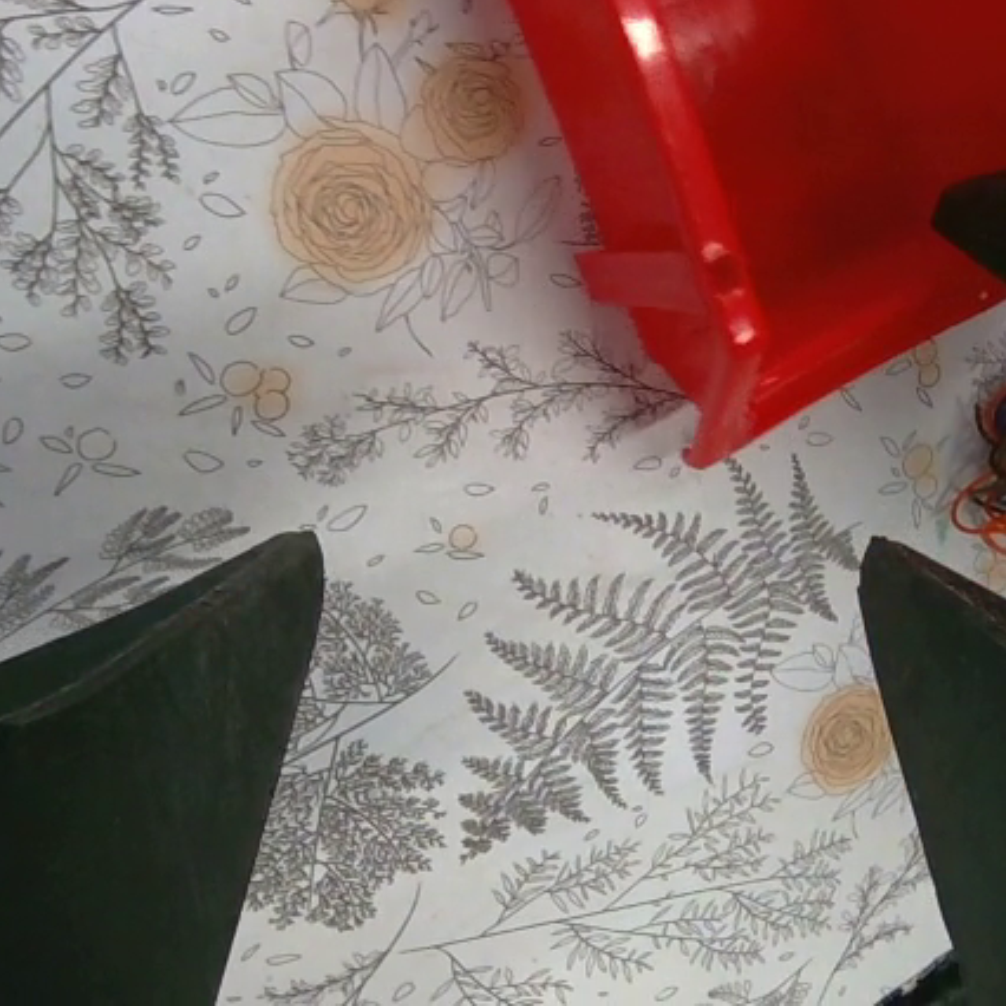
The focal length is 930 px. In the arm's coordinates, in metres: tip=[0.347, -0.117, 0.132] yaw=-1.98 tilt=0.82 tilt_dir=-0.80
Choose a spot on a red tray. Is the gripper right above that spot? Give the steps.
Red tray: pixel (778, 55)
Going straight down, the gripper lands at: (440, 463)
Gap right in the picture ≈ 0.098 m
Gap up in the picture ≈ 0.114 m
Picture right, in the arm's axes = (cos(yaw), sin(yaw)) = (cos(-1.98), sin(-1.98)) = (-0.398, -0.917)
Picture up, in the arm's axes = (-sin(yaw), cos(yaw)) = (0.917, -0.398)
Move = gap right · picture right + gap up · picture up = 0.098 · (-0.398, -0.917) + 0.114 · (0.917, -0.398) = (0.066, -0.135) m
New position = tip + move = (0.347, -0.117) + (0.066, -0.135) = (0.413, -0.252) m
Distance to move = √(0.066² + (-0.135)²) = 0.150 m
Lined up (within 0.02 m)? 0.150 ≥ 0.02, so no
